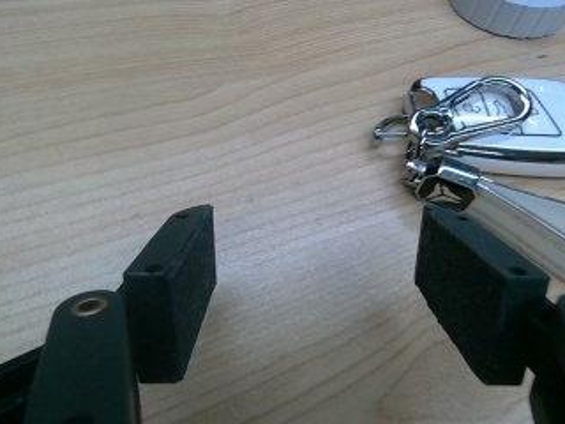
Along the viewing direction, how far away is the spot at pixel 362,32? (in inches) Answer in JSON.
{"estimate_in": 7}
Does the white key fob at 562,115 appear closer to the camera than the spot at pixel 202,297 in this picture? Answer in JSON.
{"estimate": false}
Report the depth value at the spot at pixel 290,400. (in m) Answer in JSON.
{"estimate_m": 0.10}
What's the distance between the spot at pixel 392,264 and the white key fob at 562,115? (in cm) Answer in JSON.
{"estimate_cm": 9}
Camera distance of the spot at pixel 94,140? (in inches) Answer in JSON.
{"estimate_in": 6}
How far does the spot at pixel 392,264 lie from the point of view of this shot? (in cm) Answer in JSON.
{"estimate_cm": 12}
